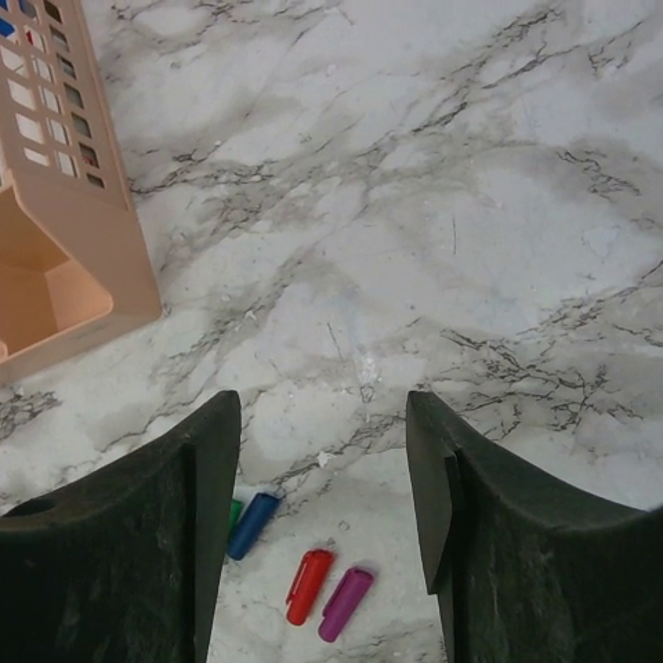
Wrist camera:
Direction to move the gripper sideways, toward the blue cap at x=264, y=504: left.
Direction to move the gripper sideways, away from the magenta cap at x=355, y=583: left.
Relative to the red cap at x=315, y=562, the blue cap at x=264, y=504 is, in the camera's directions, 1.1 in to the left, 1.0 in up and 0.5 in forward.
